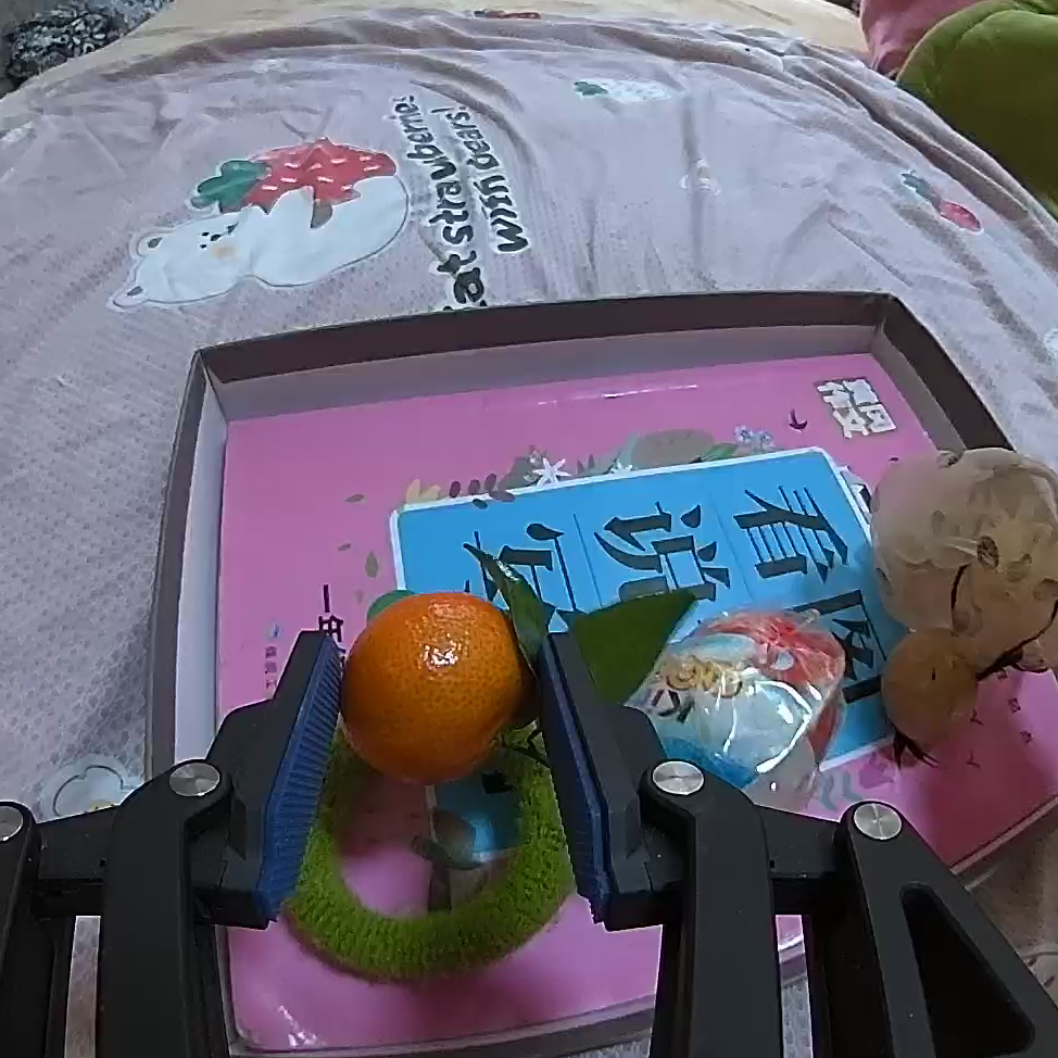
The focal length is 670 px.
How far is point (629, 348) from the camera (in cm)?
25.2
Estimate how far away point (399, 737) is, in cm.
11.0
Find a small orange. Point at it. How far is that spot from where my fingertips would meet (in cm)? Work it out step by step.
Where the fingertips would meet: pixel (442, 652), depth ~ 13.1 cm
Small orange: pixel (439, 676), depth ~ 11.0 cm
Forward = object depth - fingertip depth = 11.0 - 13.1 = -2.1 cm
Right of the fingertips ~ -0.1 cm
Down from the fingertips ~ -0.1 cm
Straight-line distance = sqrt(forward**2 + right**2 + down**2) = sqrt((-2.1)**2 + (-0.1)**2 + (-0.1)**2) = 2.1 cm
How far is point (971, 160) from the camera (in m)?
0.38
